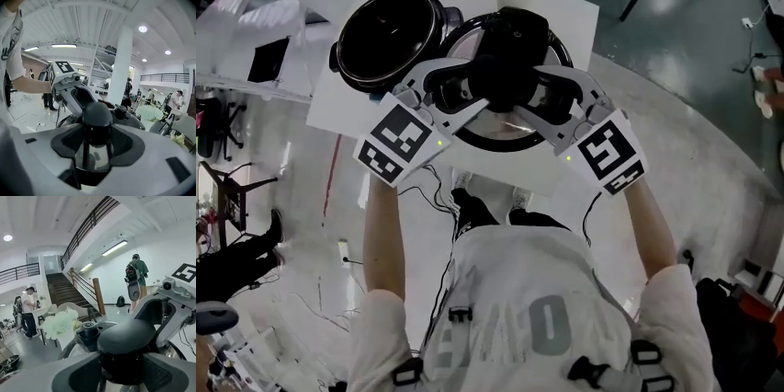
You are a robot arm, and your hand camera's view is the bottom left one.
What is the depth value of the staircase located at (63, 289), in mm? 4197
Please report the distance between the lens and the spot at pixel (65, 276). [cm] 558.2
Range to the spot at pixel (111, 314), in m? 2.776
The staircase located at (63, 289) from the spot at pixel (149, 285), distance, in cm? 371.5
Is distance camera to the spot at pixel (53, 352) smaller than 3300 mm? Yes
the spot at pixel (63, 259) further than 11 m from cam No
